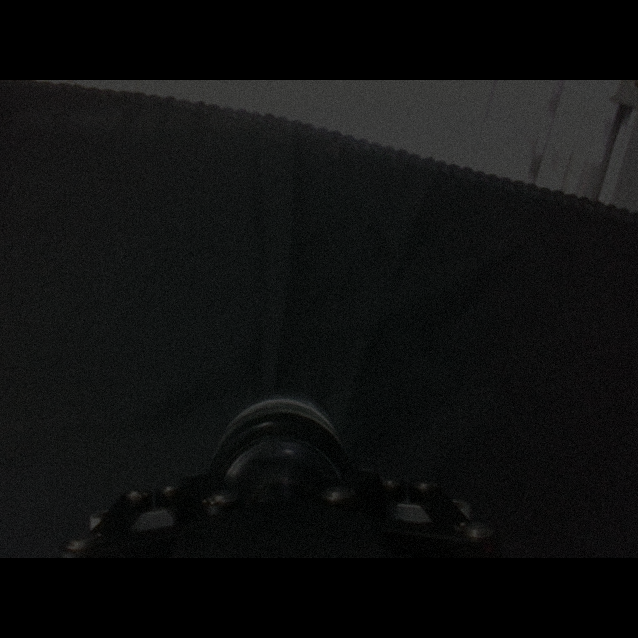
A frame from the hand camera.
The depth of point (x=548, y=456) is 36cm.
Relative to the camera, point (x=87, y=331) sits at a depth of 34cm.
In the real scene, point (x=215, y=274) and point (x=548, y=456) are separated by 22cm, point to point.
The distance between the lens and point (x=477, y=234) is 36cm.
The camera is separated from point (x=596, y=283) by 36cm.
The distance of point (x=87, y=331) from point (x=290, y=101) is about 18cm.
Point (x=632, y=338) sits 36cm from the camera.
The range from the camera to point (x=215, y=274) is 35cm.
